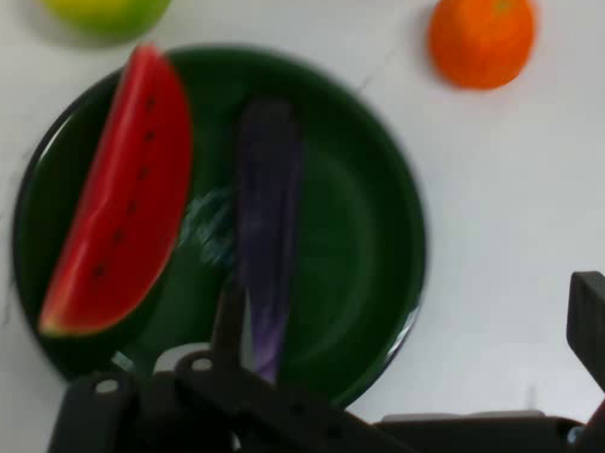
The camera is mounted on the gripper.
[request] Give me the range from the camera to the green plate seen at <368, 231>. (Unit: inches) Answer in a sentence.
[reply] From the lens, the green plate seen at <368, 231> is about 16 inches away.
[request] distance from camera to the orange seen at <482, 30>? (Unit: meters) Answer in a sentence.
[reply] The camera is separated from the orange seen at <482, 30> by 0.39 meters.
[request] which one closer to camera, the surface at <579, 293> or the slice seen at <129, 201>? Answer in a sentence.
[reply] Between the surface at <579, 293> and the slice seen at <129, 201>, the one that comes first in depth is the surface at <579, 293>.
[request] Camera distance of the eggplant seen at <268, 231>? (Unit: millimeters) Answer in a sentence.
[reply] The range from the camera to the eggplant seen at <268, 231> is 379 millimeters.
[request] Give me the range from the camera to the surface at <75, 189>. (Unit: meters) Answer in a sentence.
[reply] From the lens, the surface at <75, 189> is about 0.40 meters away.
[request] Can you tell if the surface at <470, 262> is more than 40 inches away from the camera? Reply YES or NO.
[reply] NO
